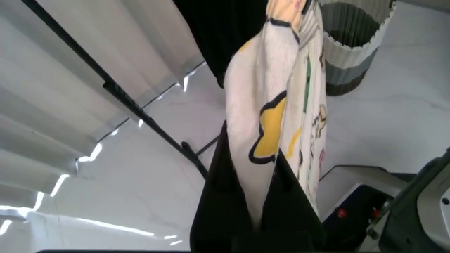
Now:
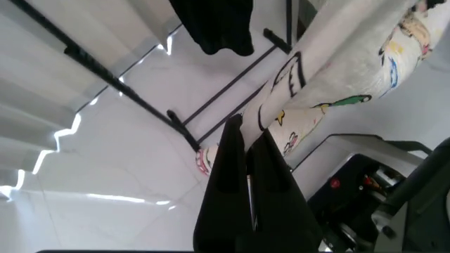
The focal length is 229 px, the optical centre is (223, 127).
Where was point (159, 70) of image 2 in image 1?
[176, 105]
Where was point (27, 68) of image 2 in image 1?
[62, 100]
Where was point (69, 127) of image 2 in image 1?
[89, 155]
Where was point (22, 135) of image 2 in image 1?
[47, 161]
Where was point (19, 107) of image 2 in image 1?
[50, 134]
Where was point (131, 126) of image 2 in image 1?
[146, 155]
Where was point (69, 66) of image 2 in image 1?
[97, 99]
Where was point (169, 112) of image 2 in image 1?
[183, 143]
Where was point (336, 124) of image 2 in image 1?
[343, 158]
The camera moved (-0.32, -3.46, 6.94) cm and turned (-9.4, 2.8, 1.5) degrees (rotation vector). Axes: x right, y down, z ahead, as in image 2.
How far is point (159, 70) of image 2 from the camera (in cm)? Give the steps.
Same point in image 1: (176, 105)
Lens distortion: small
Corrected for the turn = (176, 105) rotated by (9.4, -2.8, -1.5) degrees = (162, 67)
Shift in x = 162 − 159 = 3 px, too small to triangulate
Depth ≈ 144.1 cm
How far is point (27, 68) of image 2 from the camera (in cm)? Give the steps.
Same point in image 1: (62, 100)
Lens distortion: small
Corrected for the turn = (62, 100) rotated by (9.4, -2.8, -1.5) degrees = (38, 64)
Shift in x = 38 − 27 = 11 px
Pixels from centre = 38 − 223 = -185 px
Depth = (focal length × move right − pixels from centre × move ahead) ÷ shift = (229 × (-0.32) − (-185) × 6.94) ÷ 11 = (-73.28 − (-1283.9)) ÷ 11 = 1210.62 ÷ 11 = 110.1 cm
